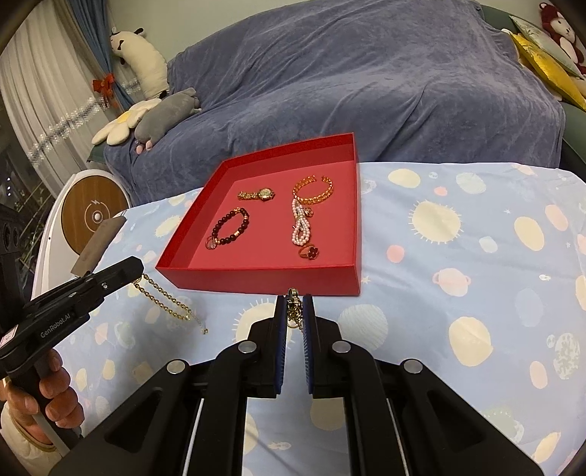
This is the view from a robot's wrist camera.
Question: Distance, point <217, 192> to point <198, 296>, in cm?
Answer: Looks like 19.1 centimeters.

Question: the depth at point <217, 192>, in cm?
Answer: 38.5 centimeters, roughly.

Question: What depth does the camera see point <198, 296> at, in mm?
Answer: Its depth is about 269 millimeters.

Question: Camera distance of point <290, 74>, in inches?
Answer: The depth is 35.3 inches.

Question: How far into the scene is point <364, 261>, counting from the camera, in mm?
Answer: Close to 232 millimeters.

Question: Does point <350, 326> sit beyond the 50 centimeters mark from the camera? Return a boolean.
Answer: false

